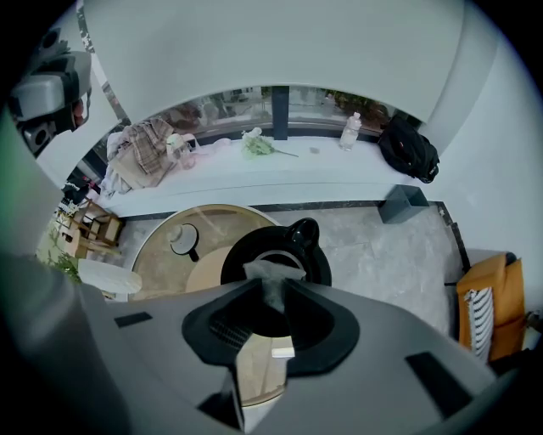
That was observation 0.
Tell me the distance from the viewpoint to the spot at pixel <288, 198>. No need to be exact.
Around 782 mm.
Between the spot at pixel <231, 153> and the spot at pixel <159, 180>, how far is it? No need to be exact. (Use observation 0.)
It's about 422 mm.
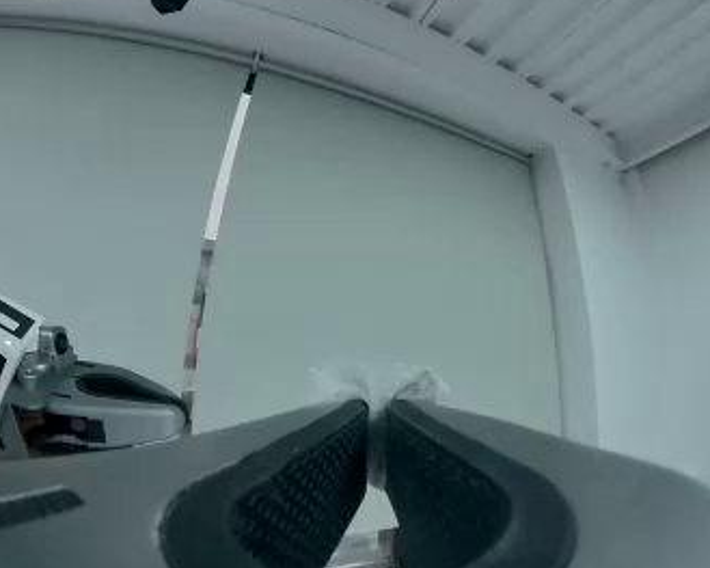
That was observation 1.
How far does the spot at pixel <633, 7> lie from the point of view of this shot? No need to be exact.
970 mm or so.
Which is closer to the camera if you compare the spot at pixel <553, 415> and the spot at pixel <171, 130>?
Going with the spot at pixel <171, 130>.
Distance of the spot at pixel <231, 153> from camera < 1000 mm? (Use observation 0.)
yes
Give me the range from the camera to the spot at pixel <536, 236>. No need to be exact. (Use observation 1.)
Roughly 1772 mm.
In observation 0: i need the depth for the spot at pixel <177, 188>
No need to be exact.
Roughly 597 mm from the viewpoint.
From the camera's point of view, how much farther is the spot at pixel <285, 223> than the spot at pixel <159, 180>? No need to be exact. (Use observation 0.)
It's 336 mm farther away.
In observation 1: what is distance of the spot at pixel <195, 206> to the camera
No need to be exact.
It's 1117 mm away.
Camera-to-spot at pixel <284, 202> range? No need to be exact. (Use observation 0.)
Around 823 mm.
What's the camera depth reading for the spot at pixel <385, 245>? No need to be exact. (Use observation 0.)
Roughly 760 mm.
